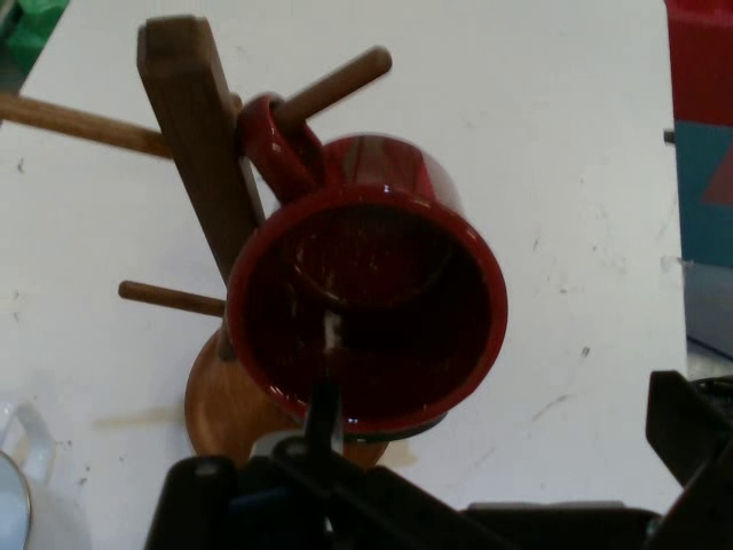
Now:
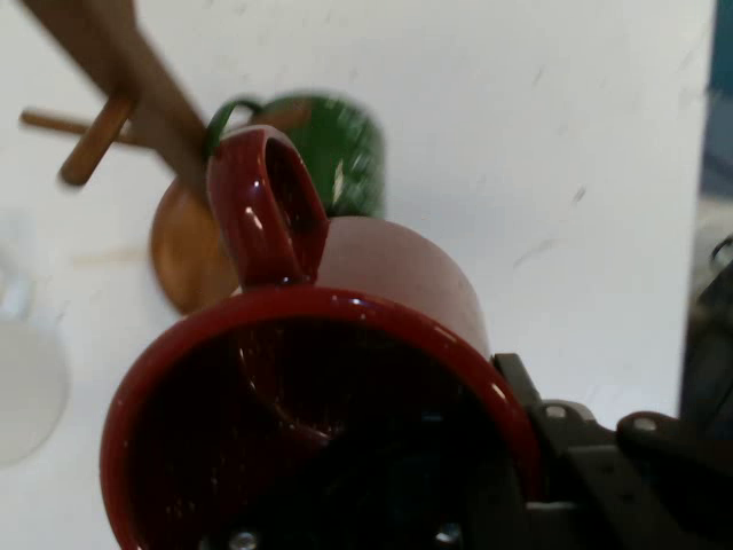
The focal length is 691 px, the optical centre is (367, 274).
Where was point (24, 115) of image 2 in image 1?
[121, 289]
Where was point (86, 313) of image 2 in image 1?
[111, 477]
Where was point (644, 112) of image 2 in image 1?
[631, 277]
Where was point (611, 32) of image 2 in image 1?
[593, 208]
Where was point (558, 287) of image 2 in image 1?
[579, 437]
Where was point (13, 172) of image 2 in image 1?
[32, 333]
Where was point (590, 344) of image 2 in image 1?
[616, 492]
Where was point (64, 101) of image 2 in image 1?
[87, 264]
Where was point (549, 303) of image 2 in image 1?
[572, 453]
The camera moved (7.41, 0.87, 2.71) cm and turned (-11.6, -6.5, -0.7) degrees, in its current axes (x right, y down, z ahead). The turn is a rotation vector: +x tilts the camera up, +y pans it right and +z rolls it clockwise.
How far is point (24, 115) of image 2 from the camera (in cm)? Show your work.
Same point in image 1: (121, 289)
Lens distortion: small
Corrected for the turn = (121, 289) rotated by (11.6, 6.5, 0.7) degrees = (204, 147)
Disparity in x = 204 − 24 = 180 px
Pixels from centre = 204 − 367 = -163 px
Depth = (focal length × move right − pixels from centre × move ahead) / disparity = (691 × 7.41 − (-163) × 2.71) / 180 = (5120.31 − (-441.73)) / 180 = 5562.04 / 180 = 30.9 cm
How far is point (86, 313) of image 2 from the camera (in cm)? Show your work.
Same point in image 1: (111, 477)
Lens distortion: small
Corrected for the turn = (111, 477) rotated by (11.6, 6.5, 0.7) degrees = (203, 325)
Disparity in x = 203 − 86 = 117 px
Pixels from centre = 203 − 367 = -164 px
Depth = (focal length × move right − pixels from centre × move ahead) / disparity = (691 × 7.41 − (-164) × 2.71) / 117 = (5120.31 − (-444.44)) / 117 = 5564.75 / 117 = 47.6 cm
